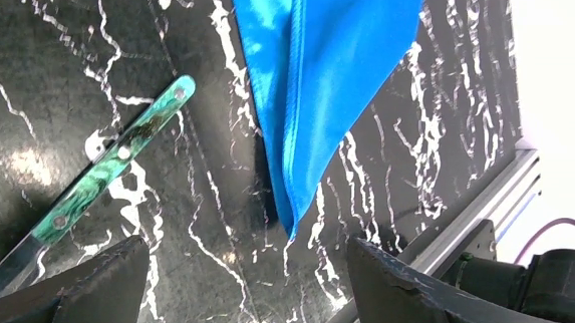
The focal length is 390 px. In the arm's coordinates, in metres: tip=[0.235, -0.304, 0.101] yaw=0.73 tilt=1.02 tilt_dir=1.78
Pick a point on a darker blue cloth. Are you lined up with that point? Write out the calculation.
Darker blue cloth: pixel (326, 20)
Spot straight below the gripper: (149, 225)
Error right in the picture ≈ 0.115 m
Error up in the picture ≈ 0.137 m
Picture right, in the arm's axes = (cos(yaw), sin(yaw)) = (cos(0.73), sin(0.73)) = (0.745, 0.667)
Picture up, in the arm's axes = (-sin(yaw), cos(yaw)) = (-0.667, 0.745)
Move = error right × picture right + error up × picture up = 0.115 × (0.745, 0.667) + 0.137 × (-0.667, 0.745) = (-0.006, 0.179) m
Goal = tip + move = (0.235, -0.304) + (-0.006, 0.179) = (0.229, -0.125) m
Length of the move = √((-0.006)² + 0.179²) = 0.179 m
Lined up (within 0.02 m)? 0.179 ≥ 0.02, so no
